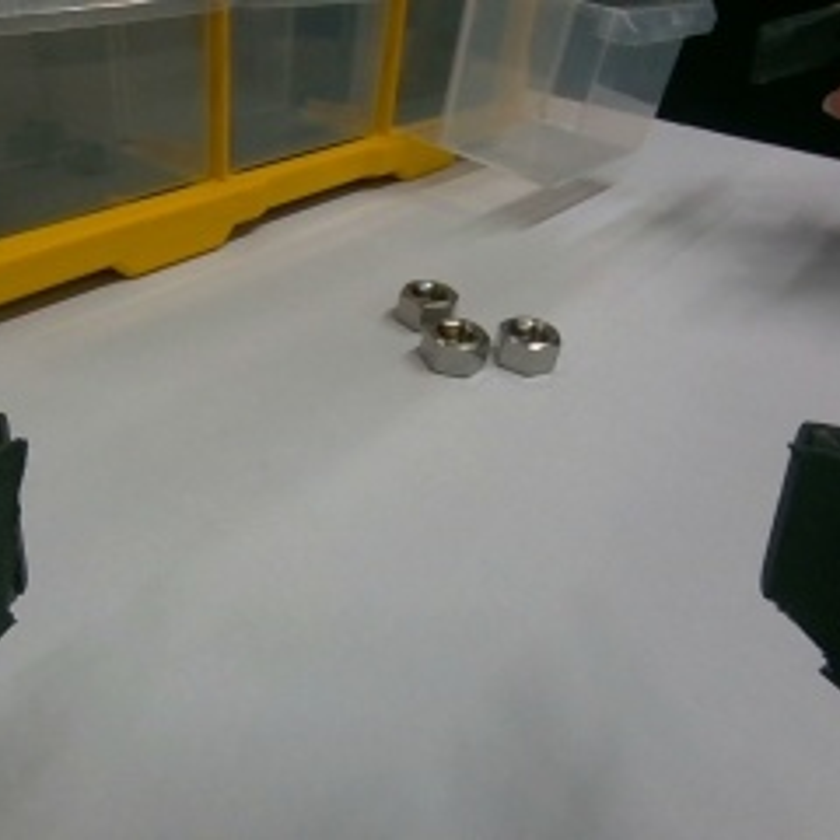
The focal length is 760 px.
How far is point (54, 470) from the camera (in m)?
0.207
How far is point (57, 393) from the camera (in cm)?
23.6
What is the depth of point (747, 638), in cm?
18.0
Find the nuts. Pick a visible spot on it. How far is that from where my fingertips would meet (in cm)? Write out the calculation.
Where the fingertips would meet: at (386, 471), depth ≈ 11.4 cm
Nuts: at (474, 330), depth ≈ 26.8 cm
Forward = object depth - fingertip depth = 26.8 - 11.4 = 15.4 cm
Right of the fingertips ≈ 4.4 cm
Down from the fingertips ≈ -3.9 cm
Straight-line distance = √(forward² + right² + down²) = √(15.4² + 4.4² + (-3.9)²) = 16.5 cm
